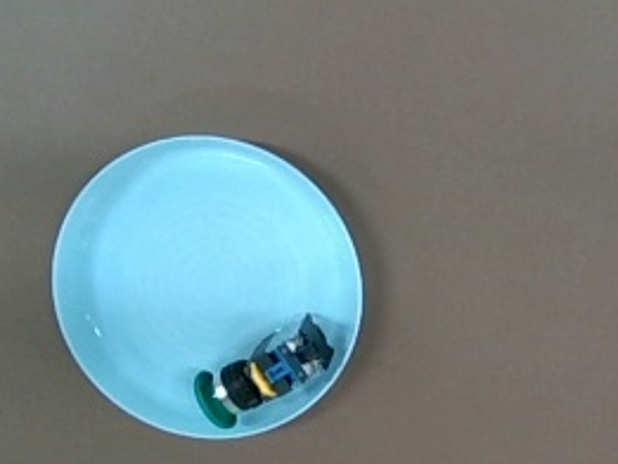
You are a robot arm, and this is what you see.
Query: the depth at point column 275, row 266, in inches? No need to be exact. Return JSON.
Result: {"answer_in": 22}
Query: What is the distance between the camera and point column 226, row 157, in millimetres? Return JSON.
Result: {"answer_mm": 555}
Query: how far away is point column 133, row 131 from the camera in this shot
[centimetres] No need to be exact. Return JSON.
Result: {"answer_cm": 57}
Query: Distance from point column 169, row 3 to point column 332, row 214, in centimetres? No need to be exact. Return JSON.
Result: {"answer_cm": 15}
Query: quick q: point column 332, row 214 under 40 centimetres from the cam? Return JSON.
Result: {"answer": false}
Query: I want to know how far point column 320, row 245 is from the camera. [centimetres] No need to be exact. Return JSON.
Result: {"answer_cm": 56}
